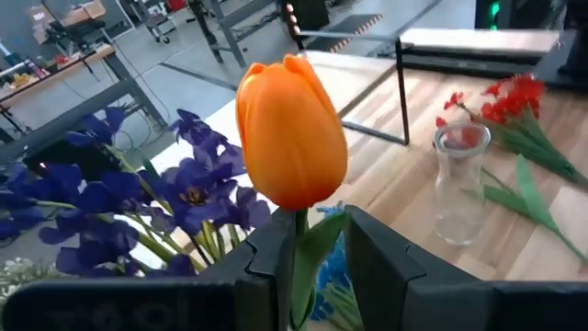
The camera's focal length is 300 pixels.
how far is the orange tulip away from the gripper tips ~4.3 centimeters
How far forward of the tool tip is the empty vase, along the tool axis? ~17.8 centimeters
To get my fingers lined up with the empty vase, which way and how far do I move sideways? right 15.2 centimeters
